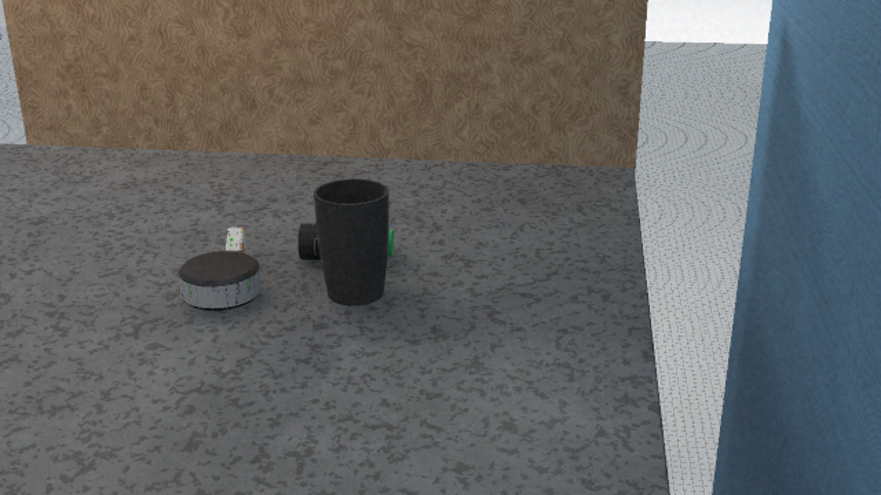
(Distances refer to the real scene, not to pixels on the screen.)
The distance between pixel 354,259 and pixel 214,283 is 14.8 cm.
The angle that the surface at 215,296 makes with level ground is 90°.
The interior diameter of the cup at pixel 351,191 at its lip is 7.2 cm.
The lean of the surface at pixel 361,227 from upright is 2°.
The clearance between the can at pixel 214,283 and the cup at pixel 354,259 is 6.8 cm.
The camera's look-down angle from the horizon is 23°.
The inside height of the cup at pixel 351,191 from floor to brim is 11.6 cm.
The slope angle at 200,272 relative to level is 1°.
